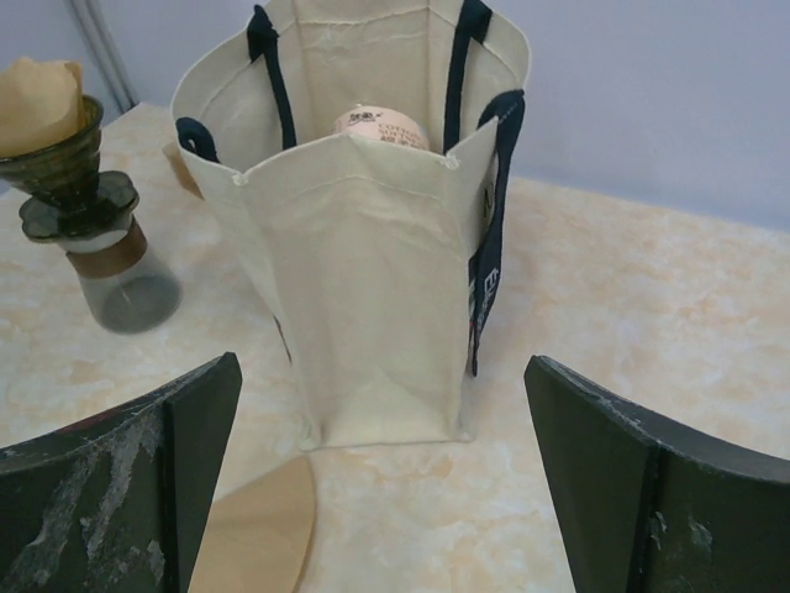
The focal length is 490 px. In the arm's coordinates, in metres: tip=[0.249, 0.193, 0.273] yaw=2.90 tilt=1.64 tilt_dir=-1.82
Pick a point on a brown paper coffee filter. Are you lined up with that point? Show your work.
Brown paper coffee filter: pixel (40, 92)
Spot straight below the gripper: (403, 587)
Error right in the image ~ -0.247 m
Error up in the image ~ 0.256 m
Image right, in the arm's axes = (cos(yaw), sin(yaw)) = (cos(2.90), sin(2.90)) = (-0.971, 0.239)
Image up, in the arm's axes = (-sin(yaw), cos(yaw)) = (-0.239, -0.971)
Move = error right * image right + error up * image up = -0.247 * (-0.971, 0.239) + 0.256 * (-0.239, -0.971) = (0.179, -0.308) m
Goal = tip + move = (0.249, 0.193) + (0.179, -0.308) = (0.428, -0.115) m
Distance to move = sqrt(0.179**2 + (-0.308)**2) = 0.356 m
Lined up (within 0.02 m)? 0.356 >= 0.02, so no
